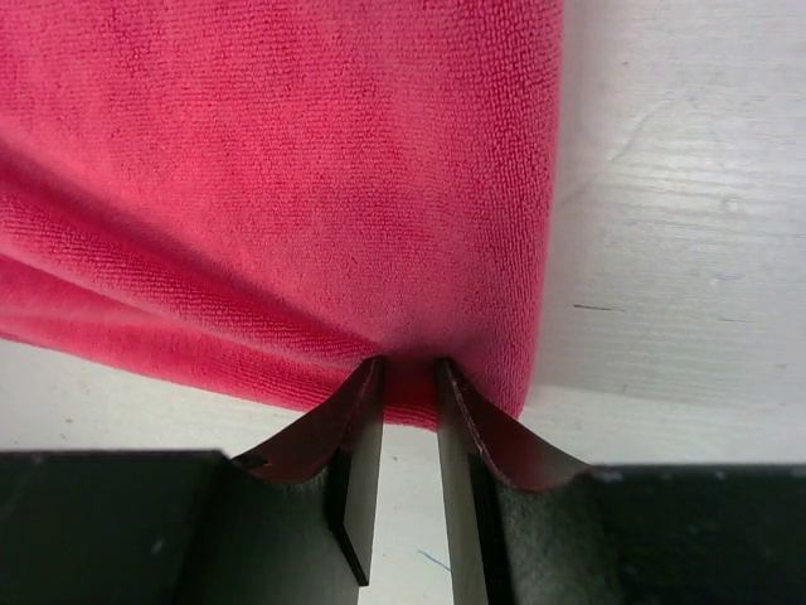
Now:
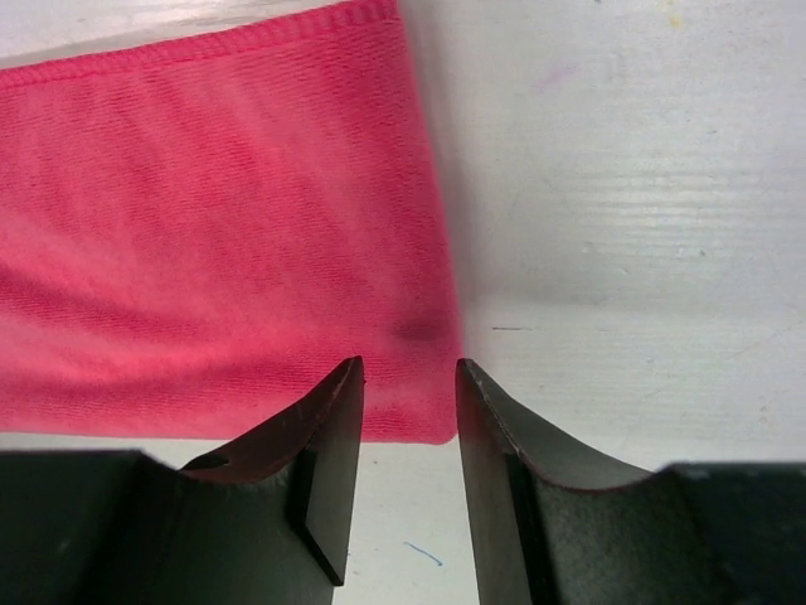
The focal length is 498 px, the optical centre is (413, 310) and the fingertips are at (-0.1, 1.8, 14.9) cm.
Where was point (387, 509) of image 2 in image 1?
[405, 512]
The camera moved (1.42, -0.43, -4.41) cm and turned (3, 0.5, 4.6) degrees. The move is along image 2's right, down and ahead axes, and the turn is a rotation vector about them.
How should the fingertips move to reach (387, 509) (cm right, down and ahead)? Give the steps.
In image 1: (405, 512)
Lens distortion: small
Without the rotation = (405, 512) rotated by (-3, -0.5, -4.6) degrees = (418, 543)
Disparity in y = 543 - 509 = 34 px
Pixels from centre = 543 - 310 = 233 px
Depth = (focal length × move down - pixels from centre × move ahead) / disparity = (498 × (-0.43) - 233 × (-4.41)) / 34 = (-214.14 - (-1027.53)) / 34 = 813.39 / 34 = 23.9 cm
Right of the camera = (x - centre x) × depth / focal length = (387 - 413) × 23.9 / 498 = -1.2 cm
Down from the camera = (y - centre y) × depth / focal length = (509 - 310) × 23.9 / 498 = 9.6 cm
Offset = (right, down, depth) - fingertips = (-1.2, 9.6, 23.9) - (-0.1, 1.8, 14.9) = (-1.1, 7.8, 9.0) cm
Would closing now pinch that exact spot? no
